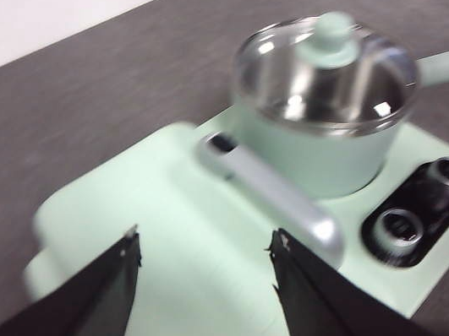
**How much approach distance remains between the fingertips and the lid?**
About 21.2 cm

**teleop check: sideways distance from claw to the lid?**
Right 9.7 cm

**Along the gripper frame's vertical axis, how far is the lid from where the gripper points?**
Up 1.8 cm

